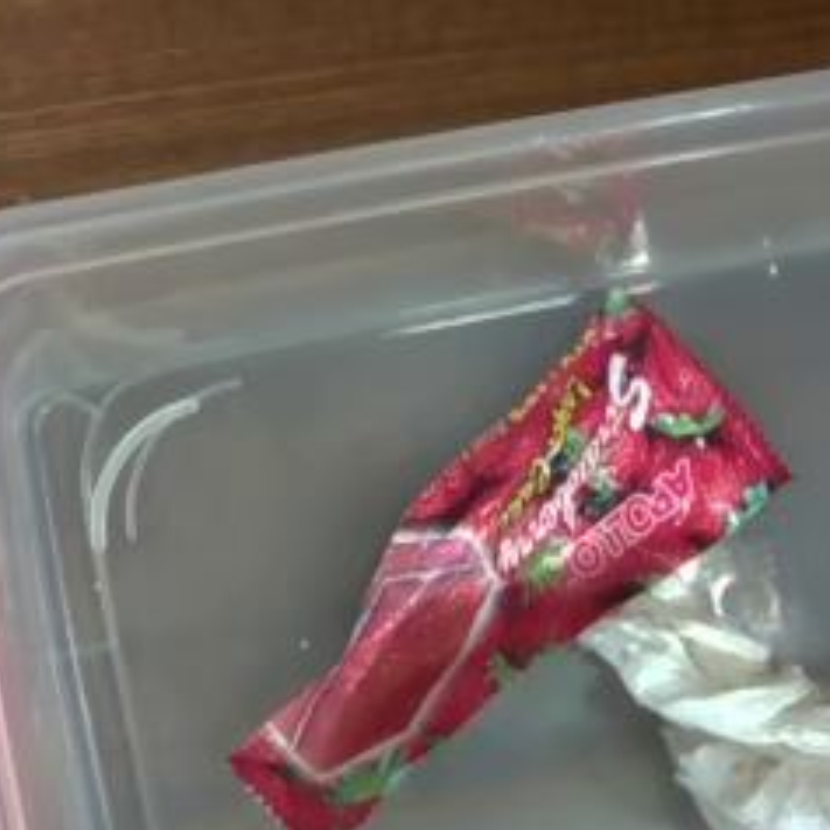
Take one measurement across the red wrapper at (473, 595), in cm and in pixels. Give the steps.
True size ≈ 13.4 cm
Edge pixels: (259, 792), (711, 378)
Apparent size = √((711 − 259)² + (792 − 378)²) = 613 px
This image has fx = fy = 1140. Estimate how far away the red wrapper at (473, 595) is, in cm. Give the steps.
Distance = focal length × true size / apparent size = 1140 × 13.4 / 613 = 24.9 cm
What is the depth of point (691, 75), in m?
0.281
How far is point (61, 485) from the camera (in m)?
0.244
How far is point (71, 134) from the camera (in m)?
0.254
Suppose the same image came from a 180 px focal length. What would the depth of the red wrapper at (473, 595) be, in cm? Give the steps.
Distance = focal length × true size / apparent size = 180 × 13.4 / 613 = 3.9 cm
